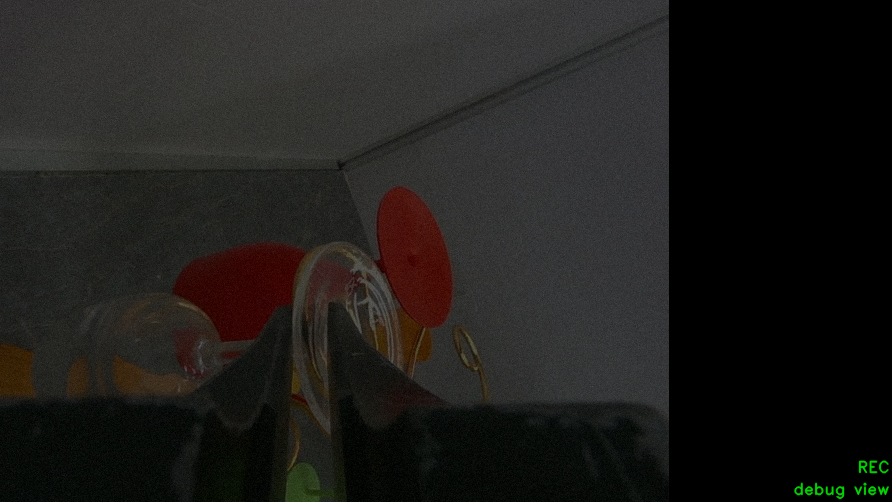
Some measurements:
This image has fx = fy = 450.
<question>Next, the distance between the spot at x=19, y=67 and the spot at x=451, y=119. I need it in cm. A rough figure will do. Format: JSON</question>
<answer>{"estimate_cm": 74}</answer>
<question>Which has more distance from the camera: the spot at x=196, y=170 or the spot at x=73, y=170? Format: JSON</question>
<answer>{"estimate": "spot at x=196, y=170"}</answer>
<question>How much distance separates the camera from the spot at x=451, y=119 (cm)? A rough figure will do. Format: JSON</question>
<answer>{"estimate_cm": 88}</answer>
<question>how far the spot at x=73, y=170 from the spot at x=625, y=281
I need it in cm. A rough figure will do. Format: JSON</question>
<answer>{"estimate_cm": 86}</answer>
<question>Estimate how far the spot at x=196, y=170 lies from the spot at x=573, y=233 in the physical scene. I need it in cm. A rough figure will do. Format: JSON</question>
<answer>{"estimate_cm": 66}</answer>
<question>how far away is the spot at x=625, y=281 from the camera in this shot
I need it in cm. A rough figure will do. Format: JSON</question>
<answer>{"estimate_cm": 80}</answer>
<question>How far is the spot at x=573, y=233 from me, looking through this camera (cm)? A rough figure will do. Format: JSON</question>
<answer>{"estimate_cm": 83}</answer>
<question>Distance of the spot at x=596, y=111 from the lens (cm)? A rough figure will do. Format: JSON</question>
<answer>{"estimate_cm": 78}</answer>
